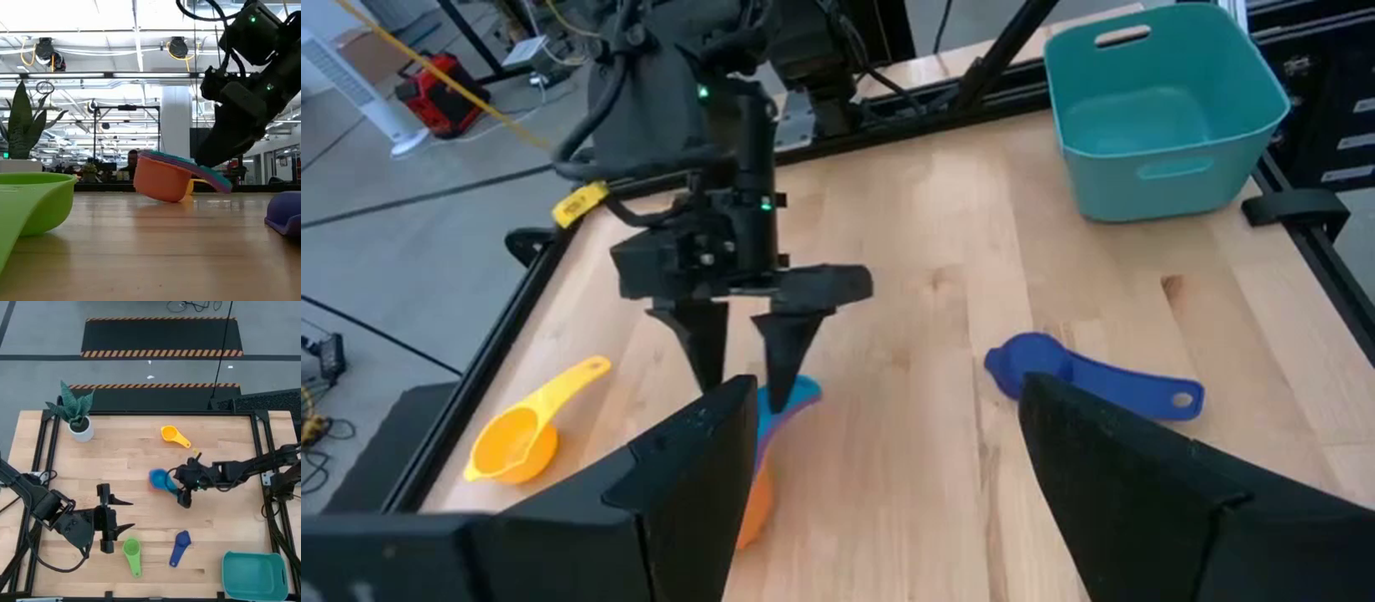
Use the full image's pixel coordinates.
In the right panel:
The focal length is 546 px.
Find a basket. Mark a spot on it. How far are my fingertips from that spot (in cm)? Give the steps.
Where the fingertips would meet: at (892, 401), depth ≈ 11.0 cm
Basket: at (1166, 108), depth ≈ 50.2 cm
Ahead = object depth − fingertip depth = 50.2 − 11.0 = 39.2 cm
Right of the fingertips ≈ 29.2 cm
Down from the fingertips ≈ -20.3 cm
Straight-line distance = √(ahead² + right² + down²) = √(39.2² + 29.2² + (-20.3)²) = 52.9 cm
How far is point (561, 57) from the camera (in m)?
3.625
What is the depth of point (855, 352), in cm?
44.2
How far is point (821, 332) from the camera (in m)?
0.464
